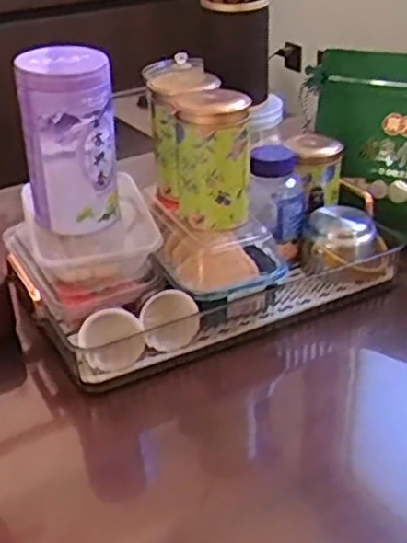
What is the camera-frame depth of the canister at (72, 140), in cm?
66.0
